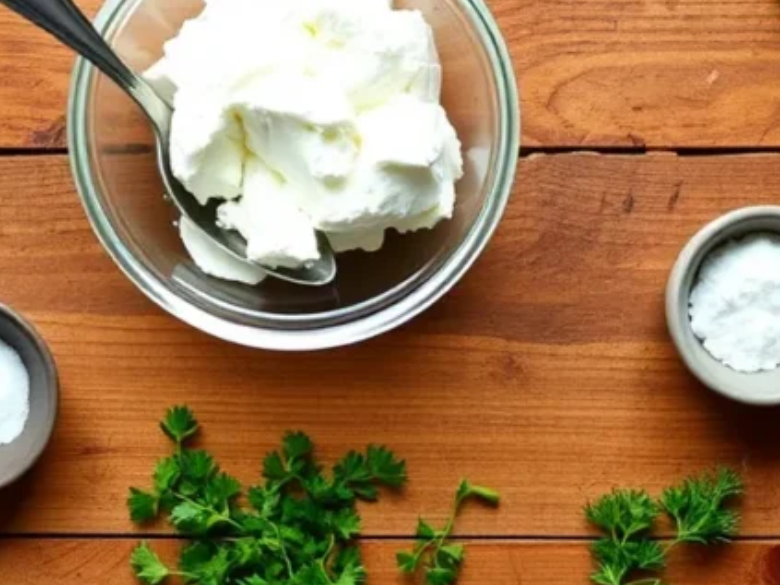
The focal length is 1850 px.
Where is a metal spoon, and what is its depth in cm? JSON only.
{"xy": [61, 17], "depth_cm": 53.5}
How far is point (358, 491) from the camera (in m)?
0.617
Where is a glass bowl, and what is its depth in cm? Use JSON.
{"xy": [131, 139], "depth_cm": 59.5}
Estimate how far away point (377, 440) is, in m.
0.624
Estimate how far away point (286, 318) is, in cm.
58.3
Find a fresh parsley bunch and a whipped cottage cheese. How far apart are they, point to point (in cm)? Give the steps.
Fresh parsley bunch: pixel (277, 576), depth ≈ 60.6 cm
Whipped cottage cheese: pixel (307, 117), depth ≈ 53.5 cm
Difference across the image ≈ 14.9 cm
Depth difference = 60.6 - 53.5 = 7.1 cm
Straight-line distance = √(difference across the image² + depth difference²) = √(14.9² + 7.1²) = 16.5 cm
